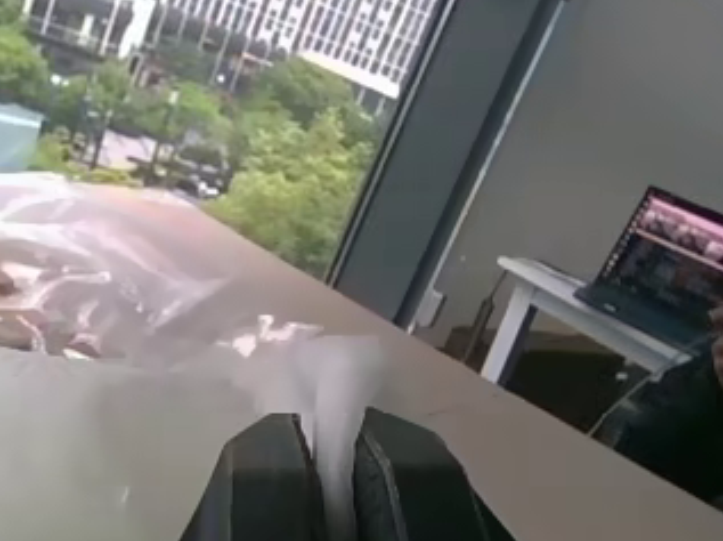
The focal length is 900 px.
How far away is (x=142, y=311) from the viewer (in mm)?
422

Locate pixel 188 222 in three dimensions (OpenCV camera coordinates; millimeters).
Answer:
(-163, -45, 841)

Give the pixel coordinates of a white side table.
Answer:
(557,297)

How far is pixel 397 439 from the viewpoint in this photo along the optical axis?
0.276ft

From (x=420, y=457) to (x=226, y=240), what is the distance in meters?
0.773

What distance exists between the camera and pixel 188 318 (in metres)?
0.442

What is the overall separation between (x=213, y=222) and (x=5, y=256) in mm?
501

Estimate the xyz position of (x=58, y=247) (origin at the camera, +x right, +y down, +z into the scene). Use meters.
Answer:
(-0.150, -0.012, 0.436)

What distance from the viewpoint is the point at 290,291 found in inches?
31.50

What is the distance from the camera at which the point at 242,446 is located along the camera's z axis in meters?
0.084

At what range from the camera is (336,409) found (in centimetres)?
9.1

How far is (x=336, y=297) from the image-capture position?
34.37 inches

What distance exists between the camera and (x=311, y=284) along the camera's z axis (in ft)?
2.859
